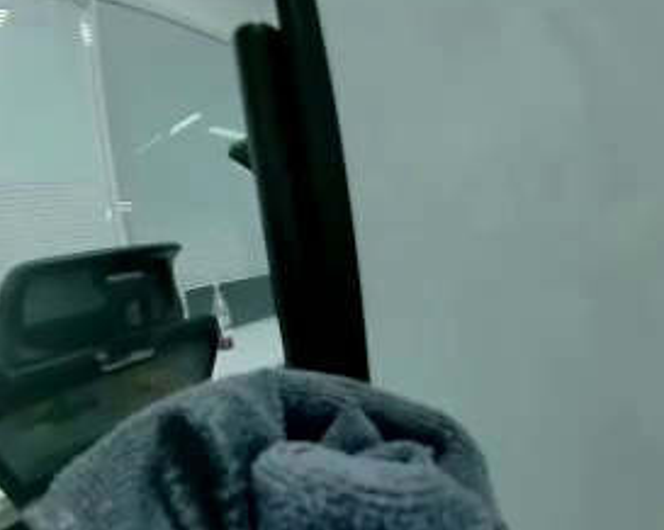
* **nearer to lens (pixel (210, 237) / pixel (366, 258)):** pixel (366, 258)
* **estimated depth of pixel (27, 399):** 0.4 m
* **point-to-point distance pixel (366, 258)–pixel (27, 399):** 0.5 m
